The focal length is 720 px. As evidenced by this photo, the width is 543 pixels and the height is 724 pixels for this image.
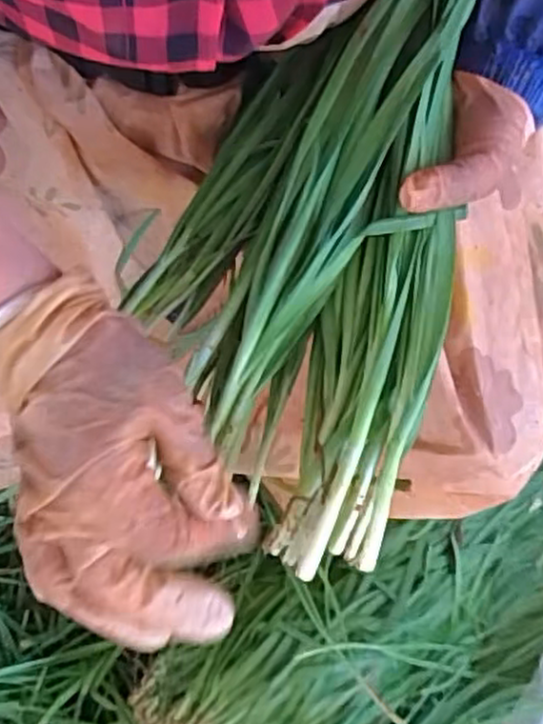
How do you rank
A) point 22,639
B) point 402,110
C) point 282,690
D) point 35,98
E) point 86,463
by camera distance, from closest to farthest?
point 86,463 < point 402,110 < point 35,98 < point 282,690 < point 22,639

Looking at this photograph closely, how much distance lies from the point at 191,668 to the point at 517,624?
33.8 cm

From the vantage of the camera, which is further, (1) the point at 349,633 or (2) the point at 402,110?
(1) the point at 349,633

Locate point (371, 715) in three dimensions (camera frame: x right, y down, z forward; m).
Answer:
(0.090, 0.319, 0.682)

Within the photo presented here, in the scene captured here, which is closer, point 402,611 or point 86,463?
point 86,463

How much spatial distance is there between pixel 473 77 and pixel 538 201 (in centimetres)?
14.9

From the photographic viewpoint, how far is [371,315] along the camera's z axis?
0.320 metres

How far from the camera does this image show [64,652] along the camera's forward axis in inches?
30.08

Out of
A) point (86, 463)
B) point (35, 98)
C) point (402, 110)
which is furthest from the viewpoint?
point (35, 98)

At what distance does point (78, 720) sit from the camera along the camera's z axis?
0.748 m

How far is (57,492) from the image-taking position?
0.267 m

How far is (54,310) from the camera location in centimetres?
27.7

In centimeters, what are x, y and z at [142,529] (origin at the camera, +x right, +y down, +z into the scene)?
(-4.8, 6.1, 26.8)

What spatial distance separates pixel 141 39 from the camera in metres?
0.267

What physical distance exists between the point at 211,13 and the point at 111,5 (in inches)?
1.45

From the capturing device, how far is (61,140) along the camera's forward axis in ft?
1.328

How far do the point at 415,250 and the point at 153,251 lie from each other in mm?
245

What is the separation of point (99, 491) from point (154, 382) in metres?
0.046

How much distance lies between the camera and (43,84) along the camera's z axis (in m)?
0.370

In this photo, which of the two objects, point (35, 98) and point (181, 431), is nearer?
point (181, 431)

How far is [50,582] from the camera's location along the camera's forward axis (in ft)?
0.923

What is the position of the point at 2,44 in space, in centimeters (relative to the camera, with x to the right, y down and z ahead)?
(-14.7, -17.3, 37.2)

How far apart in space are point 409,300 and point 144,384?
12.1cm
